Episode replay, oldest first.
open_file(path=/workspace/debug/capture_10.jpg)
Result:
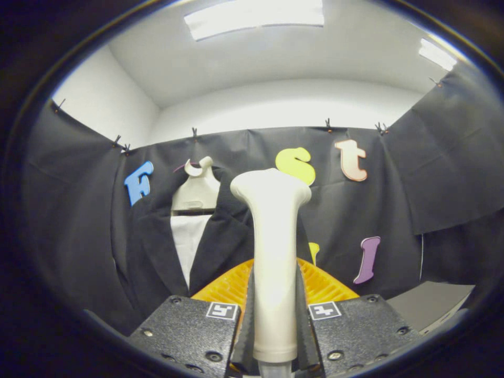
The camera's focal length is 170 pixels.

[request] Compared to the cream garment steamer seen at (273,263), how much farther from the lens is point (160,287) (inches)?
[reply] 5.1
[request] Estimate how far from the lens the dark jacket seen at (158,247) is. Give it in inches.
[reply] 11.0
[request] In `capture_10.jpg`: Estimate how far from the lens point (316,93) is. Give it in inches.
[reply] 58.0
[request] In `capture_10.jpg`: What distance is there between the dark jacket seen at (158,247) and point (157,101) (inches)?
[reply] 105.3
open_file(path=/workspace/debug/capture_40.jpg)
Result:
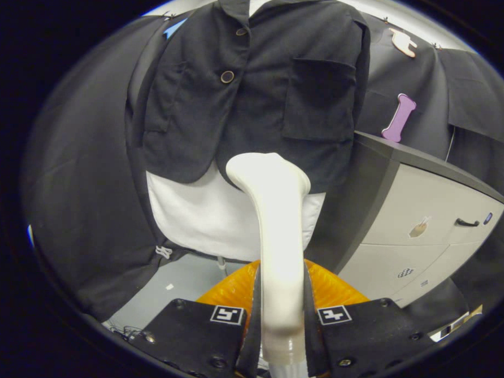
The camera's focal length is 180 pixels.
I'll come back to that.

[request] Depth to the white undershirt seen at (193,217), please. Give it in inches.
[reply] 11.5
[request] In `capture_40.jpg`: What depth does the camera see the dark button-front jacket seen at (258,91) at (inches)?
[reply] 8.6
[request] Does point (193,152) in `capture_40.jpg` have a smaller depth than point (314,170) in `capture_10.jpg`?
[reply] Yes.
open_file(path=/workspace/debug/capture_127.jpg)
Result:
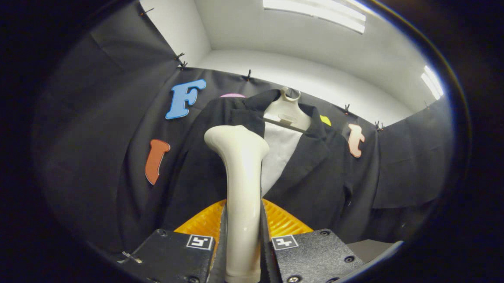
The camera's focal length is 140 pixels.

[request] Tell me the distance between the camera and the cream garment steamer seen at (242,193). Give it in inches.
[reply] 4.6
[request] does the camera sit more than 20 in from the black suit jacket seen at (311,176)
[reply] No.
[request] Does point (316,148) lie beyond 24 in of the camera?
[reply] No.
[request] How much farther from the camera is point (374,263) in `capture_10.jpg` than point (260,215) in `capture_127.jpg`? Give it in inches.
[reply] 21.2
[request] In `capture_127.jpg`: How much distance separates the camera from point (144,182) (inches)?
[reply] 26.1
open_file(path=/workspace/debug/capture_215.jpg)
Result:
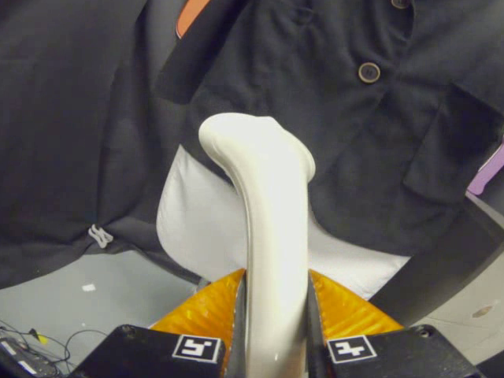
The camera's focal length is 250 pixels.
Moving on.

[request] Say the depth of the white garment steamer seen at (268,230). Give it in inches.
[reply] 5.2
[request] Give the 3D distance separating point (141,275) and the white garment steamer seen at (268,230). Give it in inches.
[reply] 55.7
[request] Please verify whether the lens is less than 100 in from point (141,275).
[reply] Yes.
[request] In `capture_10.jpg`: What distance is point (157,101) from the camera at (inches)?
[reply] 76.0
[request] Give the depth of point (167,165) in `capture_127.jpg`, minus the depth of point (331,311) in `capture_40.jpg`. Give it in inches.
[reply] 7.6
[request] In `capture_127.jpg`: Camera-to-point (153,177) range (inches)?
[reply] 26.5
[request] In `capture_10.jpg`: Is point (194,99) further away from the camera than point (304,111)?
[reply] Yes.
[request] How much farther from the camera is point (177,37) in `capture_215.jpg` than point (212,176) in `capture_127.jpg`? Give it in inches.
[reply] 20.2
